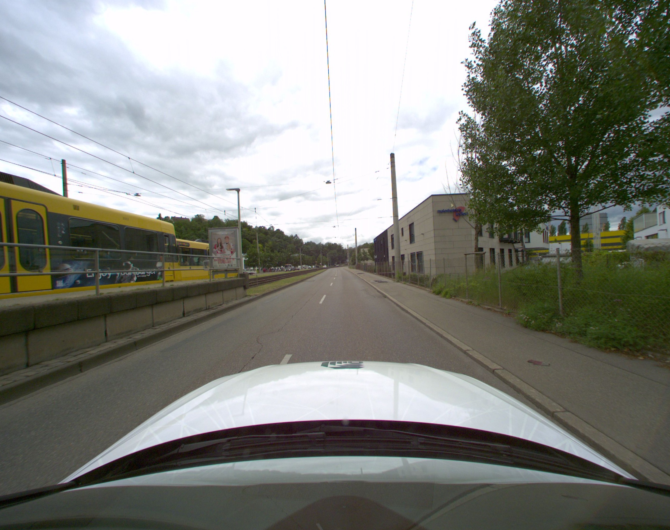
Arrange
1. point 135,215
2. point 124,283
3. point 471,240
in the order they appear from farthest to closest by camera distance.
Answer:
point 471,240, point 135,215, point 124,283

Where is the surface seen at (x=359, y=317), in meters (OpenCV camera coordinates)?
(0.72, 1.51, 7.50)

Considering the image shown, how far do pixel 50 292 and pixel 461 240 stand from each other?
2495cm

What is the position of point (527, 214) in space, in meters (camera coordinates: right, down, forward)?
(5.15, -1.33, 6.79)

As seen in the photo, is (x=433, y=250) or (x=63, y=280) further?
(x=433, y=250)

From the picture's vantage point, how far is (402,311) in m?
8.36

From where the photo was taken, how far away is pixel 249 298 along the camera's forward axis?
11.1m

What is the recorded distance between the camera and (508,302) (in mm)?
7152

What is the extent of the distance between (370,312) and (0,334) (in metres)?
7.43

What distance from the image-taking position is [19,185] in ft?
20.2

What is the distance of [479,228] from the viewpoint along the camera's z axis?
12.0 m

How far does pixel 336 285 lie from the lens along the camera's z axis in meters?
19.8

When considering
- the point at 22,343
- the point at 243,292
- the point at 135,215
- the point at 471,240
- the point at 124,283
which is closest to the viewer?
the point at 22,343

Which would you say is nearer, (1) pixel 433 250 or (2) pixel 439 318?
(2) pixel 439 318

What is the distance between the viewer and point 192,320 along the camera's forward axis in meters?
6.86

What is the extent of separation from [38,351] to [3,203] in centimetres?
404

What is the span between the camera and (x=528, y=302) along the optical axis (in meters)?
5.87

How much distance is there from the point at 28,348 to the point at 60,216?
4523 millimetres

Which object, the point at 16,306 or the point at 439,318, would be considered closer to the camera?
the point at 16,306

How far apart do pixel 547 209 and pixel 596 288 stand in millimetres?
3242

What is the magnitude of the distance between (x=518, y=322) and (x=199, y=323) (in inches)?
315

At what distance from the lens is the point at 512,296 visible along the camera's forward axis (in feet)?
22.5

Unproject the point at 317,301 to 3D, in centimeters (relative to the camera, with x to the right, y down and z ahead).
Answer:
(-74, 155, 1098)
